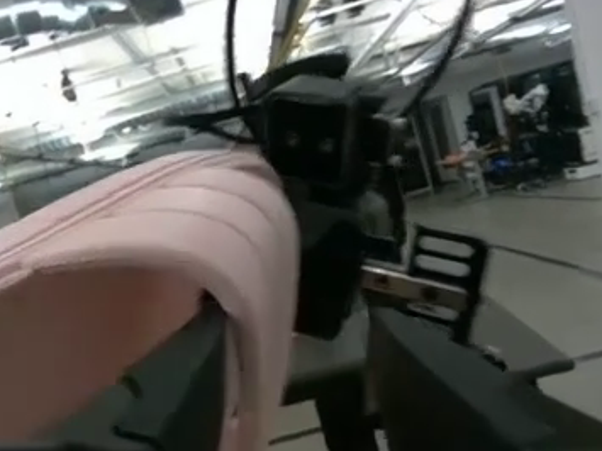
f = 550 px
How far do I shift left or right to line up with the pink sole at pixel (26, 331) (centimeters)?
left by 6.7 centimeters
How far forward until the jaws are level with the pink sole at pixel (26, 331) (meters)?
around 0.025 meters
